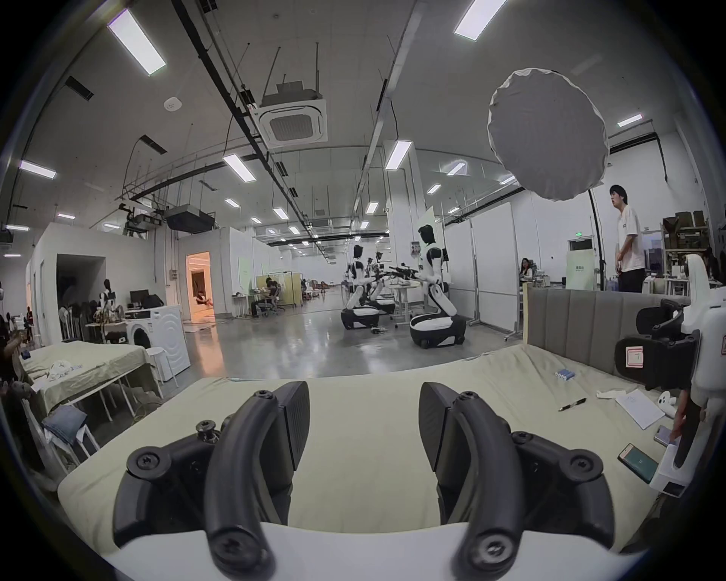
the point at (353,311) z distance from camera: 395 cm
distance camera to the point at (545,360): 78 cm
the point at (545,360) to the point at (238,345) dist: 409 cm
